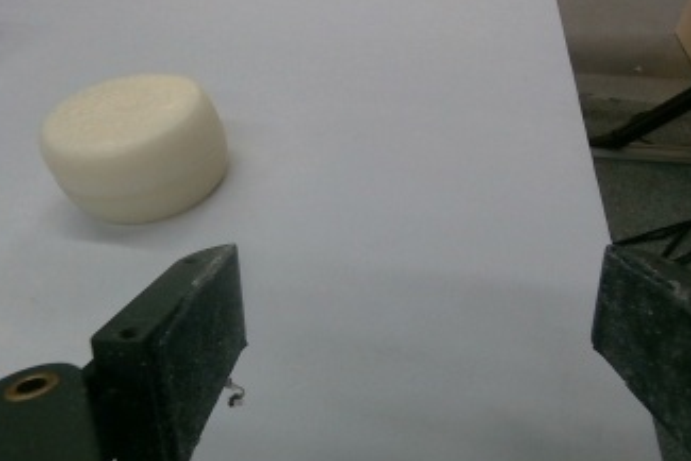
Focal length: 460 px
- true width of the pale round soap bar at pixel (132, 139): 0.061 metres
